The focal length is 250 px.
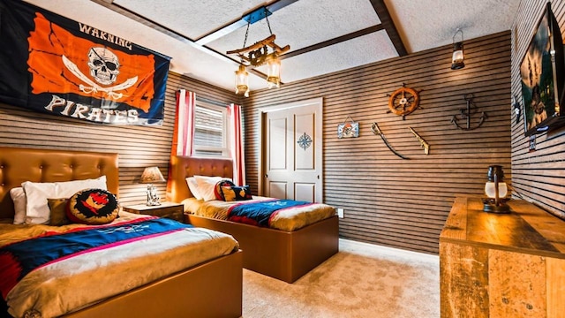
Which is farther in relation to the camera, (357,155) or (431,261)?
(357,155)

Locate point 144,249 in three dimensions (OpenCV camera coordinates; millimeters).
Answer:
(-819, 536, 1509)

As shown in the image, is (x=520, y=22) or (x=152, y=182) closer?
(x=520, y=22)

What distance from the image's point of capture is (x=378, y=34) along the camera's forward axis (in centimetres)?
293

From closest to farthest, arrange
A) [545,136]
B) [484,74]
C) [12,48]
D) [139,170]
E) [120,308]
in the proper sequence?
[120,308] < [545,136] < [12,48] < [484,74] < [139,170]

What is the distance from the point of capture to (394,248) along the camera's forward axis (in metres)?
3.49

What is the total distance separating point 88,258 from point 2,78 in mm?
2151

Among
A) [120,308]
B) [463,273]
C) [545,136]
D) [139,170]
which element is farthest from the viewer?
[139,170]

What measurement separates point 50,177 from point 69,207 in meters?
0.72

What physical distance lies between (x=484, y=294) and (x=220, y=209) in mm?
2680

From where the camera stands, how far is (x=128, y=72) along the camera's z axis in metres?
3.15

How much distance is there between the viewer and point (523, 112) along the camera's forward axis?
79.0 inches

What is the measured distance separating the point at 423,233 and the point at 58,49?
4.63 metres

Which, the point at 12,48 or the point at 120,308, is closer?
the point at 120,308

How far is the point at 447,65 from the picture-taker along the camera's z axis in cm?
318

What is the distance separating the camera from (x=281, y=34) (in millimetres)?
2939

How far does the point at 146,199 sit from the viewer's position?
11.7ft

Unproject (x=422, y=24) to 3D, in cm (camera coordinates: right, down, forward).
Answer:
(150, -144, 273)

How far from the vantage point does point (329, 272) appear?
2801 mm

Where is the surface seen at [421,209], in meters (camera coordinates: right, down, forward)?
(1.81, 0.66, 3.32)

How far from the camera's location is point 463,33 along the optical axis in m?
2.91

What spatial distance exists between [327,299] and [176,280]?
1.35 meters

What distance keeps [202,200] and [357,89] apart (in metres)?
2.81
